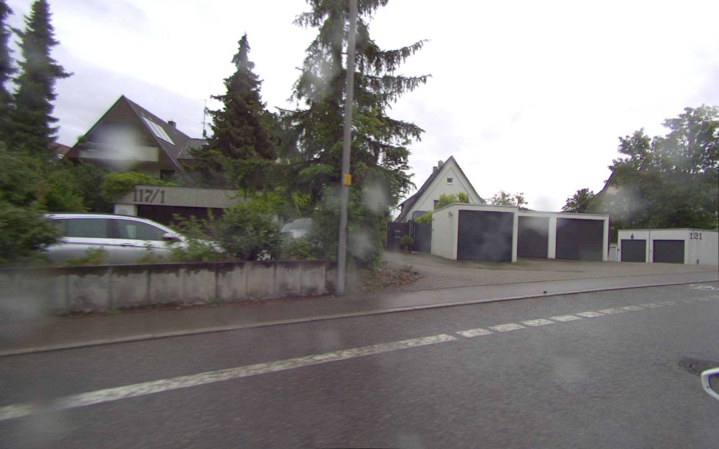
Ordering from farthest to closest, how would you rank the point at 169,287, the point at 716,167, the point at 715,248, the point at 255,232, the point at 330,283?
the point at 716,167 → the point at 715,248 → the point at 330,283 → the point at 255,232 → the point at 169,287

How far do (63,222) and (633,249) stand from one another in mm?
34821

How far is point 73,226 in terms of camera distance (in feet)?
19.0

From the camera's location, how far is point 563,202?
43772mm

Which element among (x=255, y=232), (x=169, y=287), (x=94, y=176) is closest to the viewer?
(x=169, y=287)

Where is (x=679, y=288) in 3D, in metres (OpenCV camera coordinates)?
(7.96, 1.47, 9.25)

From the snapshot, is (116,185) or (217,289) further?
(116,185)

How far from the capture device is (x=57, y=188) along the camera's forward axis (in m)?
12.9

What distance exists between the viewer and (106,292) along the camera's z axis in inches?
213

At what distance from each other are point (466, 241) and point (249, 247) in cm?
1267

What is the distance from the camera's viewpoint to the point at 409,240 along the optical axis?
2310 cm

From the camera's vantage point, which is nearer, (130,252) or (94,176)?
(130,252)

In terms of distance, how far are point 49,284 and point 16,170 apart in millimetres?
10363

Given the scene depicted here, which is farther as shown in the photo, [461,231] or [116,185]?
[461,231]

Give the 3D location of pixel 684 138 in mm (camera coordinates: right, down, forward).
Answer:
(28728, -7587, 32850)

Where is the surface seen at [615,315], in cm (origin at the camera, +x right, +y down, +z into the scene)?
(429, 143, 624)

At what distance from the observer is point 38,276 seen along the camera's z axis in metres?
5.04

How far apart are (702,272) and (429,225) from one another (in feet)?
42.5

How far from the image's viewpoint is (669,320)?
6.09 meters

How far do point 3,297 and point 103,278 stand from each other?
43.0 inches

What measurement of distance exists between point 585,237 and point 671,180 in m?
20.9

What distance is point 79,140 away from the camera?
26108mm

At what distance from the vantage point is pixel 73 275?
5.25 metres
